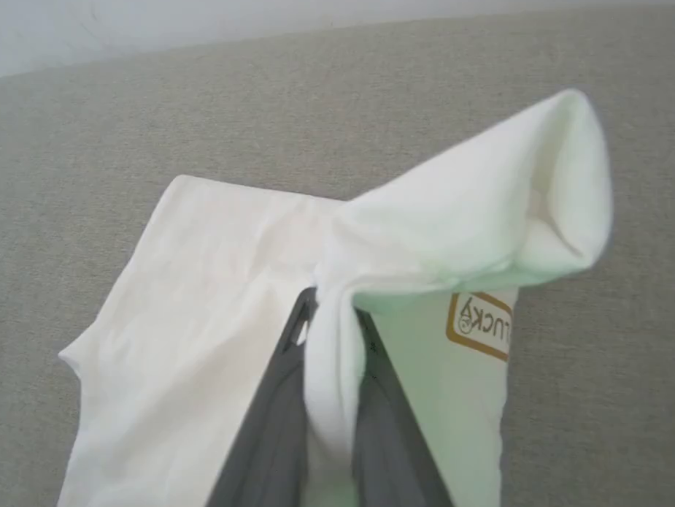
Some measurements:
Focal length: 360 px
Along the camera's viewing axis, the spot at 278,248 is 21 cm out.
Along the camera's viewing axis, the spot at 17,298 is 25 cm out.
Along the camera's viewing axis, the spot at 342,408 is 7 cm out.
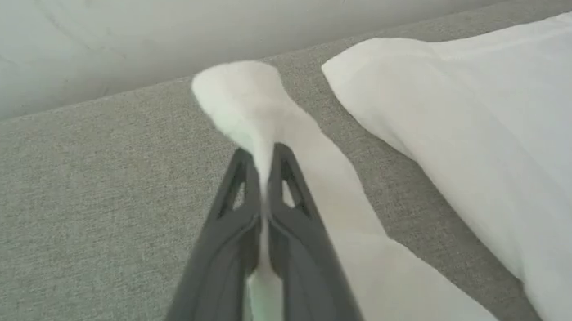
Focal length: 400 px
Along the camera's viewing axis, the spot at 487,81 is 24 cm out.
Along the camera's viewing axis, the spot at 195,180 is 22 cm out.
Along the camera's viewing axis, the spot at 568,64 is 25 cm out.
